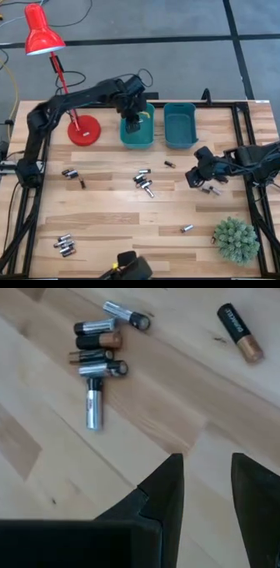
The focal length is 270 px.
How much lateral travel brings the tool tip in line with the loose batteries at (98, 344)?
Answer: Left by 91 millimetres
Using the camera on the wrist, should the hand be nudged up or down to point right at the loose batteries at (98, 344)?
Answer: Up
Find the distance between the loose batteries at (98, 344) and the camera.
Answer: 258 millimetres
